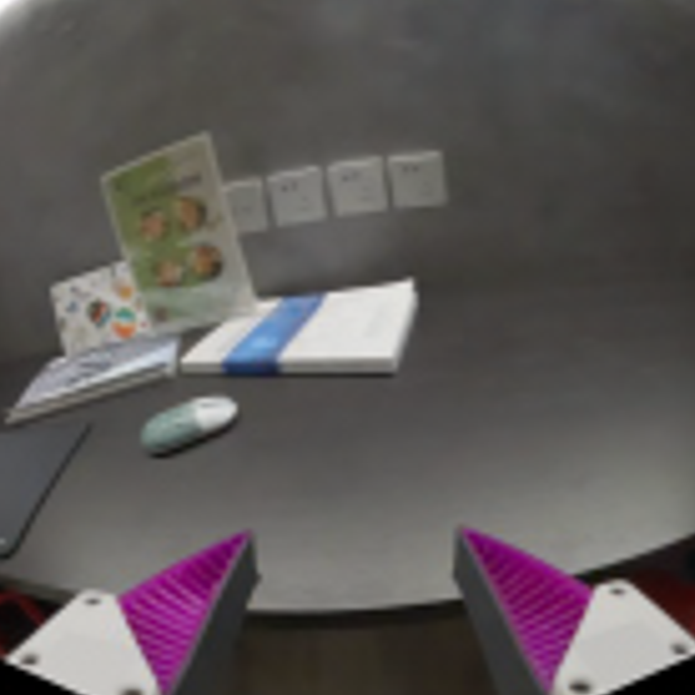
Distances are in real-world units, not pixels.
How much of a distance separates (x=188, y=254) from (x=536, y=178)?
24.12 inches

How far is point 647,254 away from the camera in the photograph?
724 millimetres

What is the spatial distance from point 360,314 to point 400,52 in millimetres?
452

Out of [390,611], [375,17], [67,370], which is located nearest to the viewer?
[390,611]

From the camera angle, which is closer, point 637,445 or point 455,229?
point 637,445

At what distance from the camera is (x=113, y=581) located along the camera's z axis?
0.883ft

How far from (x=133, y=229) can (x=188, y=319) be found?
190mm

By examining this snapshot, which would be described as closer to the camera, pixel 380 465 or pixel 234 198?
pixel 380 465

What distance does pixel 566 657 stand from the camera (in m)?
0.07

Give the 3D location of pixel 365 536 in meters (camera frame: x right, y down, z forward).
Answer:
(0.013, 0.134, 0.295)

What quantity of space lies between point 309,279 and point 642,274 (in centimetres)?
66.6

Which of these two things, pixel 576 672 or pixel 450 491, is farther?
pixel 450 491

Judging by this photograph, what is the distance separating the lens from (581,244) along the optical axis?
730 mm

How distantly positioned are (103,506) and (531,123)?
2.721 ft

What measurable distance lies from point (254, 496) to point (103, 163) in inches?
27.57

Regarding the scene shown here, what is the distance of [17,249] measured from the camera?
75.0 centimetres

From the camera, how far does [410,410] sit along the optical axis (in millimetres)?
438

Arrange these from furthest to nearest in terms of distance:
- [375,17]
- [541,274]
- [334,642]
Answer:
1. [334,642]
2. [541,274]
3. [375,17]

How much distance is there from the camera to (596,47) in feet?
1.86

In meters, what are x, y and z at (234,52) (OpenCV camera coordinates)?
(-0.192, -0.509, 0.613)

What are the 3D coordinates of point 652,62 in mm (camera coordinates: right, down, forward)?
(606, -577, 557)

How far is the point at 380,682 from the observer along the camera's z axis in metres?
0.99

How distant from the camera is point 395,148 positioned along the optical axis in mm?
683
